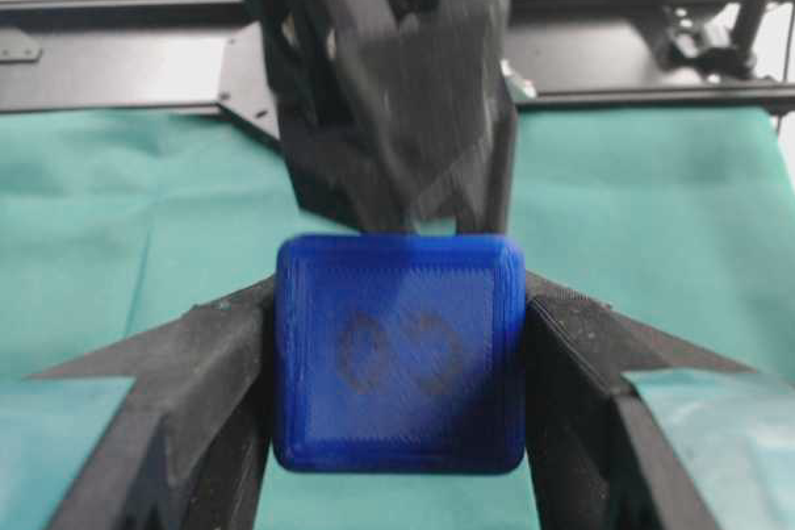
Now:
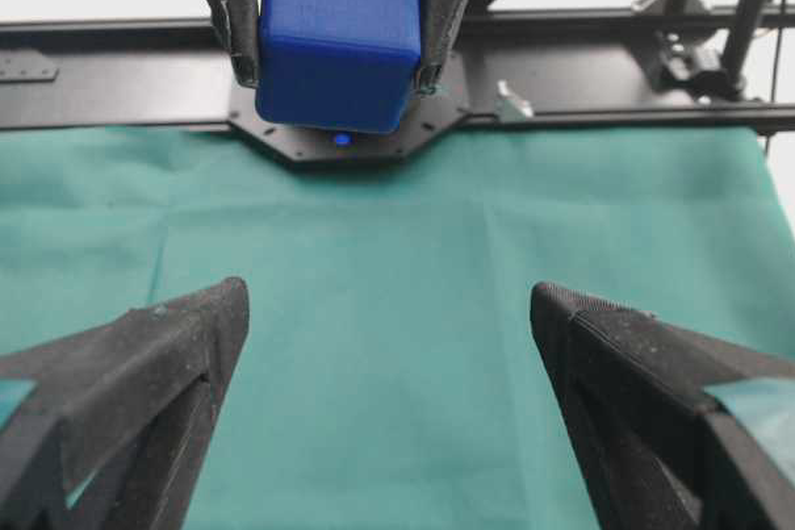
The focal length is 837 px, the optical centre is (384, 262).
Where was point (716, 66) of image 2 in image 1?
[726, 43]
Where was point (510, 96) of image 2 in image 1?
[512, 76]
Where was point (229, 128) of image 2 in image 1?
[219, 110]
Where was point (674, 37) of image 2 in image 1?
[682, 12]
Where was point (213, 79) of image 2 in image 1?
[204, 58]
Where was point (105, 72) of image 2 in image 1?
[91, 52]
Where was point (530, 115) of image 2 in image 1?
[532, 95]
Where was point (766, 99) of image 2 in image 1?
[778, 77]
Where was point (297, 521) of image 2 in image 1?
[292, 527]
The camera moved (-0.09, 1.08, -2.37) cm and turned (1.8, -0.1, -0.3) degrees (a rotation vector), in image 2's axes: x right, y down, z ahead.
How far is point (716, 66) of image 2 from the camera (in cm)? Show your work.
Match in image 1: (726, 43)
Lens distortion: small
With the camera's turn undone = (726, 43) rotated by (-1.8, 0.1, 0.3) degrees = (726, 73)
Disparity in x = 726 - 716 = 10 px
Pixels from centre = 726 - 384 = 342 px
Depth = (focal length · move right - pixels from centre · move ahead) / disparity = (837 · (-0.09) - 342 · (-2.37)) / 10 = (-75.33 - (-810.54)) / 10 = 735.21 / 10 = 73.5 cm
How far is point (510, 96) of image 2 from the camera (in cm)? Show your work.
Match in image 1: (512, 76)
Lens distortion: small
With the camera's turn undone = (512, 76) rotated by (-1.8, 0.1, 0.3) degrees = (514, 104)
Disparity in y = 104 - 96 = 8 px, too small to triangulate
Depth ≈ 67.8 cm
